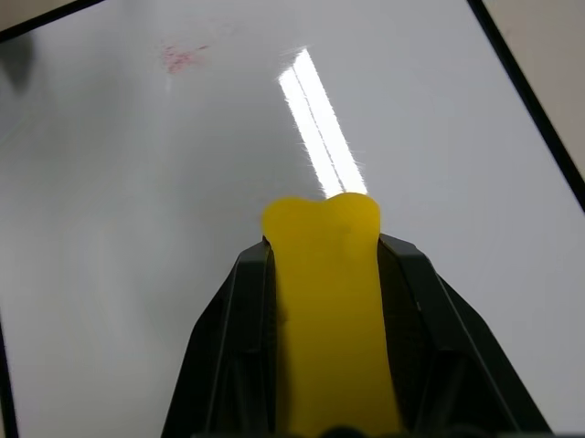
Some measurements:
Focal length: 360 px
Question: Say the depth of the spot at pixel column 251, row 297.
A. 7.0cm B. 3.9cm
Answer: A

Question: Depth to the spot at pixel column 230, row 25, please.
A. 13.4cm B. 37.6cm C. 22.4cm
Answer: A

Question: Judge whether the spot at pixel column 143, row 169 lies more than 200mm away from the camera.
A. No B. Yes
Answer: A

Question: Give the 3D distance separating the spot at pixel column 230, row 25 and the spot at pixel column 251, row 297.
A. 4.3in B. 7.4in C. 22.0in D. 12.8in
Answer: A

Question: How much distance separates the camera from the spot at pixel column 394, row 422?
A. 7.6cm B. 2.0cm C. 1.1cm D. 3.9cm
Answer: A

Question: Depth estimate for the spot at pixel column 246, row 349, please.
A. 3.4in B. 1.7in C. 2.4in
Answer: C

